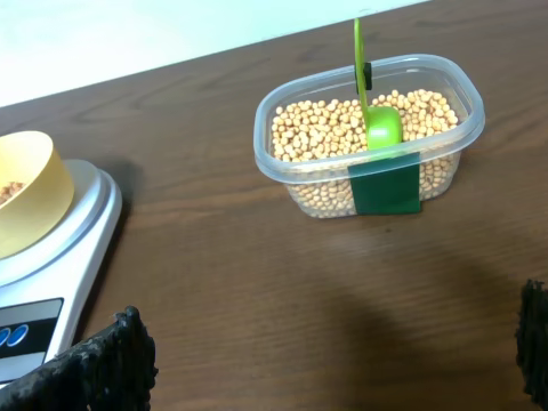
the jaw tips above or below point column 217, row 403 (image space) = Above
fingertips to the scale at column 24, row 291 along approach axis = 0.154 m
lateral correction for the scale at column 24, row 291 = Left
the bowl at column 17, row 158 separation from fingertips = 0.373 m
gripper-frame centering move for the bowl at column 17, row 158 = Left 0.278 m, down 0.029 m
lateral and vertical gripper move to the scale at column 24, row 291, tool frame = Left 0.229 m, down 0.107 m
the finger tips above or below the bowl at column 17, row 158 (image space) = Below
